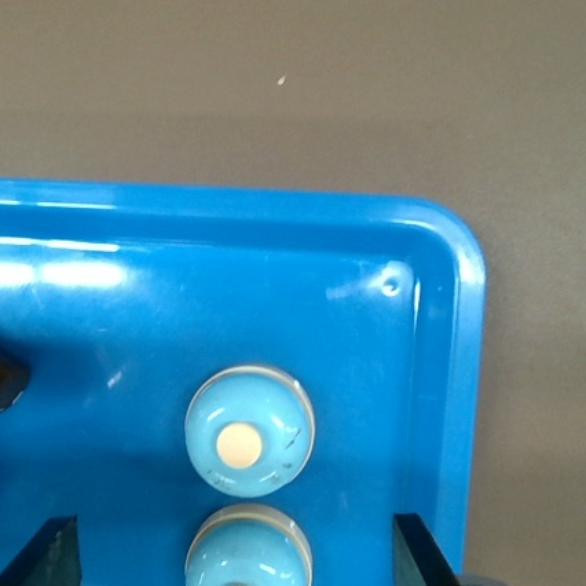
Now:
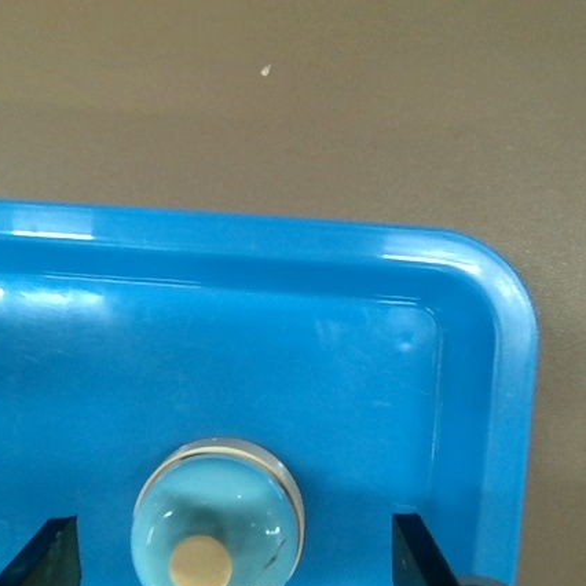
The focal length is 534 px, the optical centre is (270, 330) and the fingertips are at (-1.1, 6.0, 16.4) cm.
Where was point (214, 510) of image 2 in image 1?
[248, 407]
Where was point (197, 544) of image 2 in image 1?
[237, 429]
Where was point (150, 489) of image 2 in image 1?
[200, 396]
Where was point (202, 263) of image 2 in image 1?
[231, 226]
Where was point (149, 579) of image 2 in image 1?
[199, 460]
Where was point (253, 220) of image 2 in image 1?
[271, 193]
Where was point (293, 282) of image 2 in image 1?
[304, 242]
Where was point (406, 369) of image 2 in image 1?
[392, 307]
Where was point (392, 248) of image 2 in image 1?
[379, 212]
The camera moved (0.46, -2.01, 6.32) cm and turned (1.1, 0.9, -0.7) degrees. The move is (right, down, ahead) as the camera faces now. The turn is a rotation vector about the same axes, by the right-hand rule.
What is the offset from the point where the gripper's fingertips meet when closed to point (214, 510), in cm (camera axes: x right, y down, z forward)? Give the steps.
Match in image 1: (248, 407)
Lens distortion: small
With the camera's turn undone = (248, 407) rotated by (-1.1, -0.9, 0.7) degrees = (239, 417)
Disparity in y = 417 - 510 = -93 px
Pixels from centre = 417 - 330 = 87 px
Depth = (focal length * move down - pixels from centre * move ahead) / disparity = (534 * (-2.01) - 87 * 6.32) / (-93) = (-1073.34 - 549.84) / (-93) = -1623.18 / (-93) = 17.5 cm
Right of the camera = (x - centre x) * depth / focal length = (214 - 270) * 17.5 / 534 = -1.8 cm
Down from the camera = (y - centre y) * depth / focal length = (510 - 330) * 17.5 / 534 = 5.9 cm
From the fingertips = (right, down, depth) - fingertips = (-1.8, 5.9, 17.5) - (-1.1, 6.0, 16.4) = (-0.7, -0.1, 1.1) cm
Would closing now pinch that exact spot? maybe
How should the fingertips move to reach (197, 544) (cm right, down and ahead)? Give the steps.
Match in image 1: (237, 429)
Lens distortion: small
With the camera's turn undone = (237, 429) rotated by (-1.1, -0.9, 0.7) degrees = (227, 439)
Disparity in y = 439 - 544 = -105 px
Pixels from centre = 439 - 330 = 109 px
Depth = (focal length * move down - pixels from centre * move ahead) / disparity = (534 * (-2.01) - 109 * 6.32) / (-105) = (-1073.34 - 688.88) / (-105) = -1762.22 / (-105) = 16.8 cm
Right of the camera = (x - centre x) * depth / focal length = (197 - 270) * 16.8 / 534 = -2.3 cm
Down from the camera = (y - centre y) * depth / focal length = (544 - 330) * 16.8 / 534 = 6.7 cm
From the fingertips = (right, down, depth) - fingertips = (-2.3, 6.7, 16.8) - (-1.1, 6.0, 16.4) = (-1.2, 0.7, 0.4) cm
Would closing now pinch that exact spot? yes
